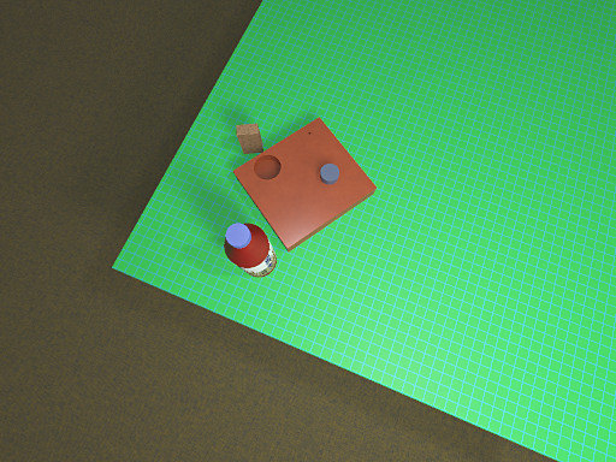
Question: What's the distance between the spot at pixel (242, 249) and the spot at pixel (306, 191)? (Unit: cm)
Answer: About 20.3 cm.

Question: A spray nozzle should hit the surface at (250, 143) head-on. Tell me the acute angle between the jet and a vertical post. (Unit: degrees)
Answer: About 90 deg.

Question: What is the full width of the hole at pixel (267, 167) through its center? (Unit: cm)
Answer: About 5.0 cm.

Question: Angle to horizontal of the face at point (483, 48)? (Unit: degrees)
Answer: About 0 deg.

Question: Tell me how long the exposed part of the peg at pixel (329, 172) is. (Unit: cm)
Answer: About 1.7 cm.

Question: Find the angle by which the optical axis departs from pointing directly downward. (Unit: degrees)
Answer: About 15 deg.

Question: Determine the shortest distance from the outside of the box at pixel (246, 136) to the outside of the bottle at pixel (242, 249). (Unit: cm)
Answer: About 18.3 cm.

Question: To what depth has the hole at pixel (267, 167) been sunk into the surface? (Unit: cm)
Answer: About 1.9 cm.

